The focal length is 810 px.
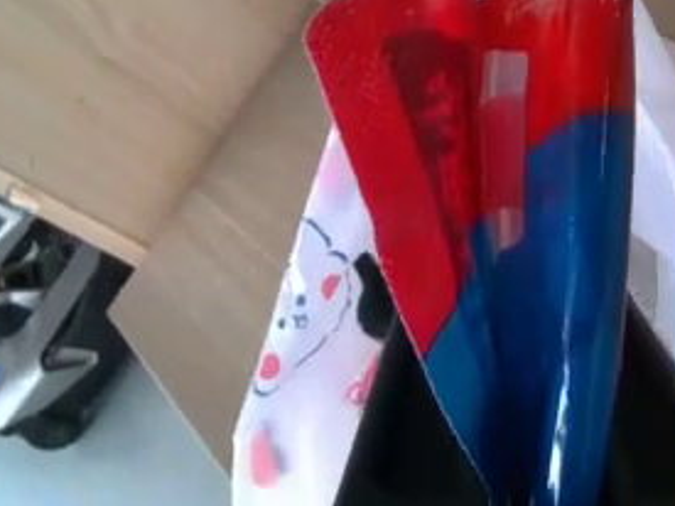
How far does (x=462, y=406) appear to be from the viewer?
0.08 m

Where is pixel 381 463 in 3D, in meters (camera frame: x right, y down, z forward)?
(0.005, 0.022, 0.082)

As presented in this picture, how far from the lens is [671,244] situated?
32.0 cm

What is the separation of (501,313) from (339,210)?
0.28 meters

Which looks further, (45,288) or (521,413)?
(45,288)

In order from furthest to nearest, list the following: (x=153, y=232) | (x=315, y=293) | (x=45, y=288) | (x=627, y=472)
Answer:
(x=45, y=288)
(x=153, y=232)
(x=315, y=293)
(x=627, y=472)

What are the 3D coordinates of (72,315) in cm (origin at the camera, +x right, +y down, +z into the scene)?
(-53.5, 13.1, 171.2)

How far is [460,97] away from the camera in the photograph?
0.08 metres

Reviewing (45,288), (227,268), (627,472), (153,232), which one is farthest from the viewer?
(45,288)

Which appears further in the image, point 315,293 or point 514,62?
point 315,293

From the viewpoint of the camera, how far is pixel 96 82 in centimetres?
66.3

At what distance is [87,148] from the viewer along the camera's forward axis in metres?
0.68

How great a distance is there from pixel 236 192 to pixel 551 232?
590mm

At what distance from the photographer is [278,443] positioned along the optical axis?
1.182ft

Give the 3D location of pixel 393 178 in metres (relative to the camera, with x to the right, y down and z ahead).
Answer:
(0.006, -0.007, 0.081)

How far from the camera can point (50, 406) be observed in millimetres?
1750

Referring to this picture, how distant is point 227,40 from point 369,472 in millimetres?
645

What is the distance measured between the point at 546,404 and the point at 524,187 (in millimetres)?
21

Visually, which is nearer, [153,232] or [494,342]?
[494,342]

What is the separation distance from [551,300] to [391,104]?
0.03 m

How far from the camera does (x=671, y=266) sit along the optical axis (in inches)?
12.58

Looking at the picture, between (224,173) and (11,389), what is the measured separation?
123.3 centimetres

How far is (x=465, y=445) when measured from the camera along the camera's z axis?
7.7 centimetres
